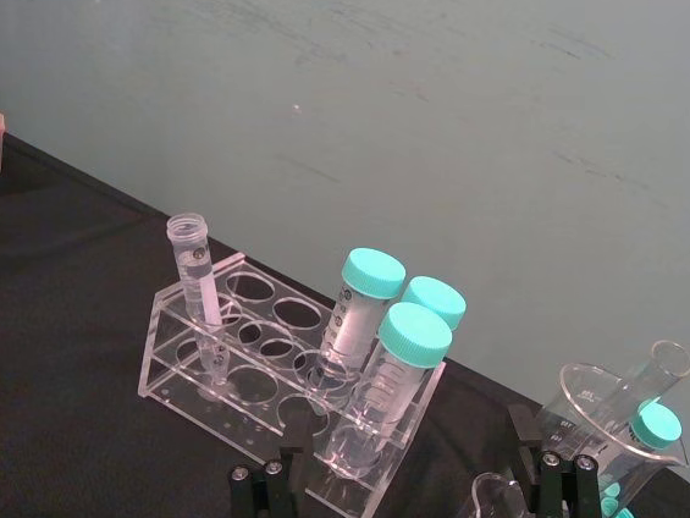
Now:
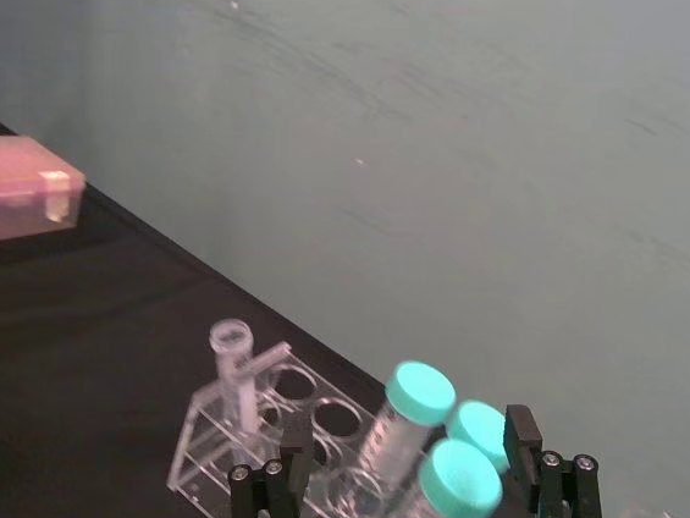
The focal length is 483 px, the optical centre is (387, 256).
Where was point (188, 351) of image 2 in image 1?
[142, 282]
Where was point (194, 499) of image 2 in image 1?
[166, 400]
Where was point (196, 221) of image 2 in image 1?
[130, 184]
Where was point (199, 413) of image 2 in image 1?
[161, 315]
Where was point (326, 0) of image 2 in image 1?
out of view
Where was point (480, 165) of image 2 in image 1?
[415, 101]
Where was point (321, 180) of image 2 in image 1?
[259, 128]
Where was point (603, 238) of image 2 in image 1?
[535, 163]
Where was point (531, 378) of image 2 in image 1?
[479, 303]
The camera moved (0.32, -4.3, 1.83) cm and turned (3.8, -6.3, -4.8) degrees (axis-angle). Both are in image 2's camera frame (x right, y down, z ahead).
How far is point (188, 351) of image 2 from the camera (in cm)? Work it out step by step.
Match in image 1: (142, 282)
Lens distortion: small
With the camera's turn undone = (142, 282) rotated by (-3.8, 6.3, 4.8) degrees = (202, 295)
Parallax in y = 295 − 351 = -56 px
Pixels from centre = 295 − 256 = 39 px
Depth = (focal length × move down − pixels from centre × move ahead) ÷ parallax = (483 × (-4.3) − 39 × 1.83) ÷ (-56) = (-2076.9 − 71.37) ÷ (-56) = -2148.27 ÷ (-56) = 38.4 cm
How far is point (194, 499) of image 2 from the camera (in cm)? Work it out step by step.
Match in image 1: (166, 400)
Lens distortion: small
With the camera's turn undone = (166, 400) rotated by (-3.8, 6.3, 4.8) degrees = (211, 412)
Parallax in y = 412 − 499 = -87 px
Pixels from centre = 412 − 256 = 156 px
Depth = (focal length × move down − pixels from centre × move ahead) ÷ parallax = (483 × (-4.3) − 156 × 1.83) ÷ (-87) = (-2076.9 − 285.48) ÷ (-87) = -2362.38 ÷ (-87) = 27.2 cm
